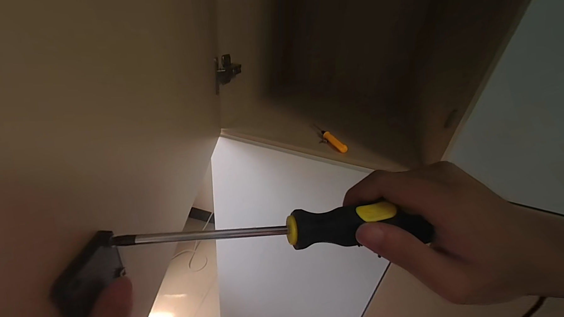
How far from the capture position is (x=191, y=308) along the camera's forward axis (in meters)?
1.12

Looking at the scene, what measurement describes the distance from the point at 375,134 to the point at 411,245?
1.828ft

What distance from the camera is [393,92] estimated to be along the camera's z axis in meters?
0.58

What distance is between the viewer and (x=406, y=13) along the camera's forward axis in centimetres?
55.1

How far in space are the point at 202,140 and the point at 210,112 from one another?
0.06 meters

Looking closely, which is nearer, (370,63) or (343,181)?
(343,181)

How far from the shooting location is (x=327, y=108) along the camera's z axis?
0.82 meters

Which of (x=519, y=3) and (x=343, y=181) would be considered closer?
(x=519, y=3)

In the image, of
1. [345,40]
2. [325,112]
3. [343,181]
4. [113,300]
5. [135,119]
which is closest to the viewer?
[113,300]

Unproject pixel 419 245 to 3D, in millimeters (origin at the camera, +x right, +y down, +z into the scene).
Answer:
(77, 49, 134)

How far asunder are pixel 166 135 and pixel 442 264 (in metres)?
0.44

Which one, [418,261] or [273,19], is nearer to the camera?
[418,261]

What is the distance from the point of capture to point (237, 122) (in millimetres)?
522

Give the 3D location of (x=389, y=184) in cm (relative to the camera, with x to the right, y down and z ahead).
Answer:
(6.4, 1.5, 14.4)

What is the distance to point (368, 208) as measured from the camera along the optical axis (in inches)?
6.03

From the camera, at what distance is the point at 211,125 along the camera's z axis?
1.581 feet

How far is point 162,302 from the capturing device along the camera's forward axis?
3.716ft

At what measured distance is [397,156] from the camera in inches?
21.19

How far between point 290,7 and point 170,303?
136.2 cm

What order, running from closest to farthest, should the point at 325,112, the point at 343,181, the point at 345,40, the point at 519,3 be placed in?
1. the point at 519,3
2. the point at 343,181
3. the point at 345,40
4. the point at 325,112

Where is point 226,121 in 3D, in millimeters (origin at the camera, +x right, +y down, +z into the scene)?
(-119, -79, 517)

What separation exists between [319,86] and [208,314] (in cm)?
110.3

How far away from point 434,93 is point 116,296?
0.53m
